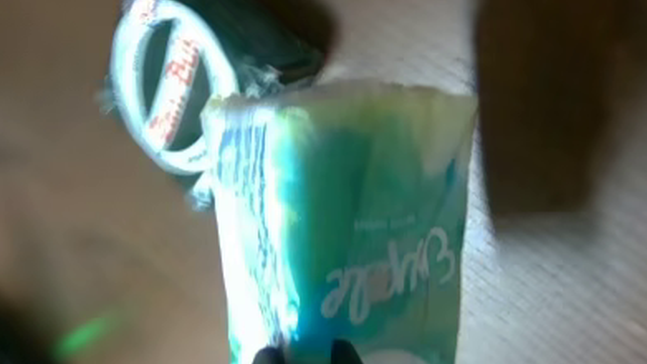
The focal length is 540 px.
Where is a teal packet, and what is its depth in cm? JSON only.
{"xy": [340, 158], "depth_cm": 8.1}
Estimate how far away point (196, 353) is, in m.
0.272
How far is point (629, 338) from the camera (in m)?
0.137
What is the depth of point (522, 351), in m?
0.158
